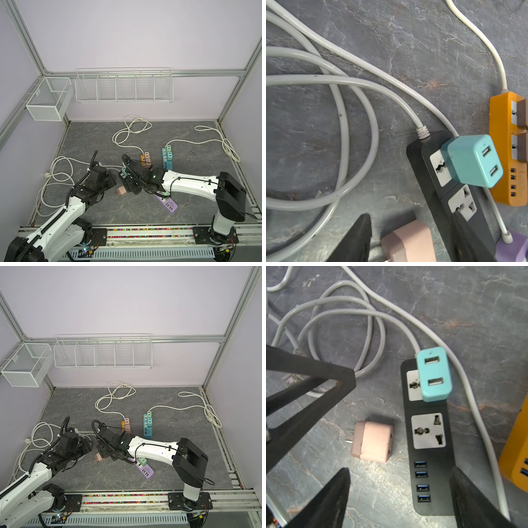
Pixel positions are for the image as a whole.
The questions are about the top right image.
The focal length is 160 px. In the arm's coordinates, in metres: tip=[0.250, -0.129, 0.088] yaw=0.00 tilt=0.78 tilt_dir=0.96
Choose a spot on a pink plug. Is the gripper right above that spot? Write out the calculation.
Pink plug: at (409, 248)
Going straight down, the gripper lands at: (367, 197)
Gap right in the picture ≈ 0.032 m
Gap up in the picture ≈ -0.041 m
Picture right, in the arm's axes = (cos(yaw), sin(yaw)) = (cos(0.00), sin(0.00)) = (1.000, 0.000)
Picture up, in the arm's axes = (-sin(yaw), cos(yaw)) = (0.000, 1.000)
Move = gap right * picture right + gap up * picture up = 0.032 * (1.000, 0.000) + (-0.041) * (0.000, 1.000) = (0.032, -0.041) m
Target = tip + move = (0.250, -0.129) + (0.032, -0.041) = (0.282, -0.170) m
Length of the move = sqrt(0.032^2 + (-0.041)^2) = 0.052 m
Lined up (within 0.02 m)? 0.052 >= 0.02, so no
